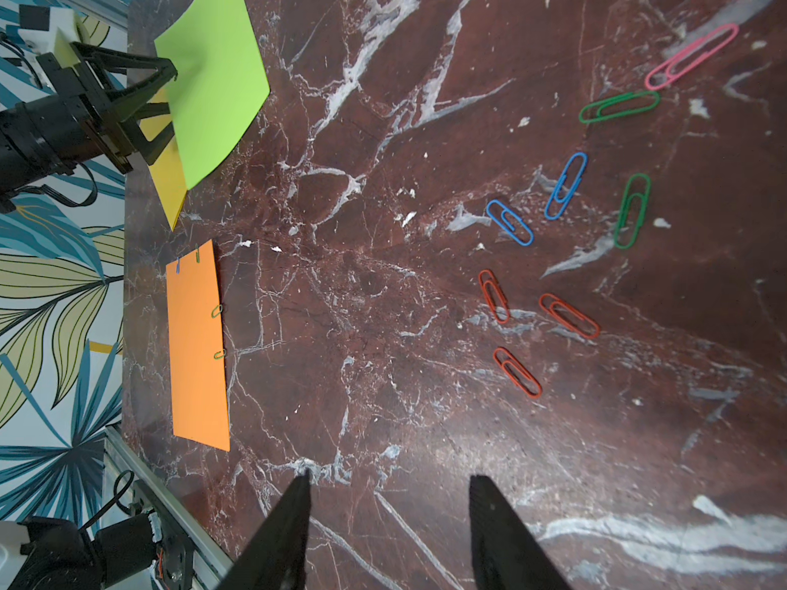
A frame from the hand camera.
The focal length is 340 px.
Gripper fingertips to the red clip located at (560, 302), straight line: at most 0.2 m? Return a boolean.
True
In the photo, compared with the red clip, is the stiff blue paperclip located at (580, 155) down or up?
up
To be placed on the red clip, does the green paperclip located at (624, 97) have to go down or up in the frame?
down
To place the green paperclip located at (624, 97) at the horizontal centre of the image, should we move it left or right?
left
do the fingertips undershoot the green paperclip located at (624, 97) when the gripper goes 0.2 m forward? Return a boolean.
False
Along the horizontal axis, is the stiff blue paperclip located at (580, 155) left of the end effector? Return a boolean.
False
